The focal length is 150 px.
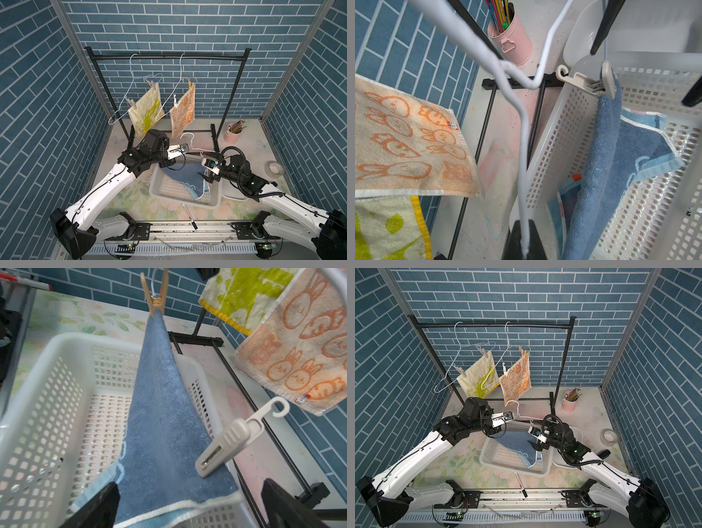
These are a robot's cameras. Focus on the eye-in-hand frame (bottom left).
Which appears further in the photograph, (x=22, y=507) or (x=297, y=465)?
(x=297, y=465)

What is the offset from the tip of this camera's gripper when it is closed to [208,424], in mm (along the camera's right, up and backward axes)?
(54, 9, -168)

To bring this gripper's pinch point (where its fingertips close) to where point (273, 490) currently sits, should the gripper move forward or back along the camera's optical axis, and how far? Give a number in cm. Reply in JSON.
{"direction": "back", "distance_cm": 1.8}

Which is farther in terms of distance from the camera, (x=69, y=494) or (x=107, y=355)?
(x=107, y=355)

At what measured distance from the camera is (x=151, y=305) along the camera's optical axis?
0.20 metres

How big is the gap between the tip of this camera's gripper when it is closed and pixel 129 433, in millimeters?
137

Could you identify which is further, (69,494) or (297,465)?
(297,465)

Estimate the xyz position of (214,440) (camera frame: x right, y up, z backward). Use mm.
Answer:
(27, -26, -93)

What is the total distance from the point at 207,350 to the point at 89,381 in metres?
0.44

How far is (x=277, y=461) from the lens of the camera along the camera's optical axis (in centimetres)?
37.1

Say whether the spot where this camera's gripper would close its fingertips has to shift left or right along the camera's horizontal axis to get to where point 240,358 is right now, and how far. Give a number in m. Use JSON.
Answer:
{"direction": "right", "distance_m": 0.117}

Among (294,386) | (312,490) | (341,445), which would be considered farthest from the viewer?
(341,445)

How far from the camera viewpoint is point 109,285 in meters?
0.57

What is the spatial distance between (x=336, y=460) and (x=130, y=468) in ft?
1.94

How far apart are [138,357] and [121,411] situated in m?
0.12

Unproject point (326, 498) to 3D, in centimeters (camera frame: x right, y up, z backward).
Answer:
(41.2, -25.3, -34.7)

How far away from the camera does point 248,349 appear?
0.820 feet

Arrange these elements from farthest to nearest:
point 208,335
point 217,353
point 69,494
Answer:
point 208,335, point 217,353, point 69,494

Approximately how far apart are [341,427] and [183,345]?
21.94 inches

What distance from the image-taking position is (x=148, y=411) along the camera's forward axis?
0.20 m

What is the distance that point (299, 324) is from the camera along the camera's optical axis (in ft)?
0.68

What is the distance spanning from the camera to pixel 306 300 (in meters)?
0.19

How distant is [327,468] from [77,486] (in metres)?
0.66

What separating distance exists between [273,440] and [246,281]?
39.5cm

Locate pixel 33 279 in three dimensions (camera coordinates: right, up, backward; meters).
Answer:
(-0.398, 0.317, -0.473)

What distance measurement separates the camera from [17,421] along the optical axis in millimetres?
175

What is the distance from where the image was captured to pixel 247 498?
286mm
